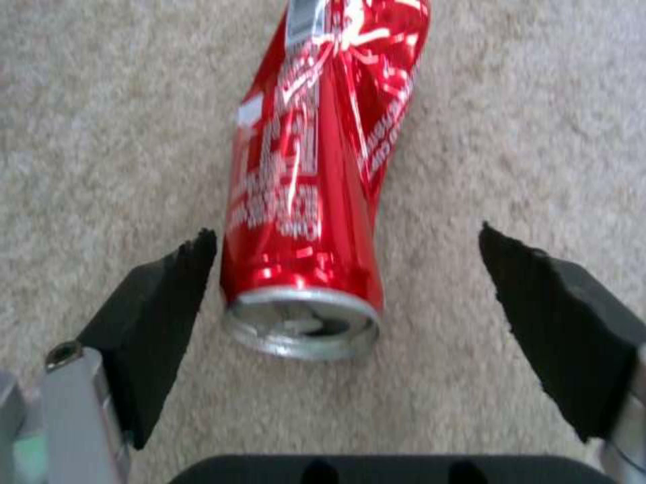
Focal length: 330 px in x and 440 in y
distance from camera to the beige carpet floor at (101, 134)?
The beige carpet floor at (101, 134) sits about 17.6 centimeters away.

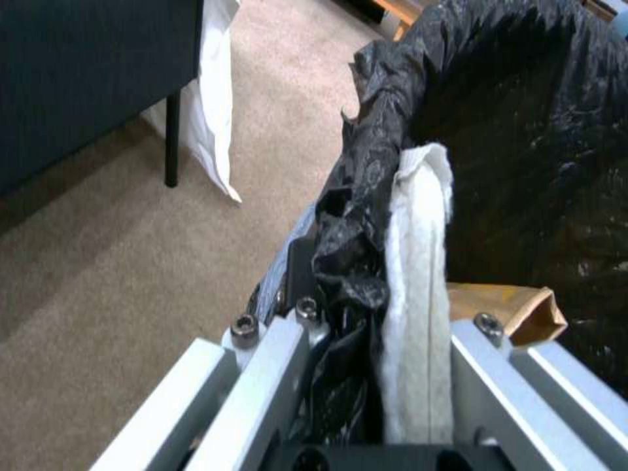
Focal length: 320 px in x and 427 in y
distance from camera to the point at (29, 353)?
The point at (29, 353) sits about 44.0 centimeters away.

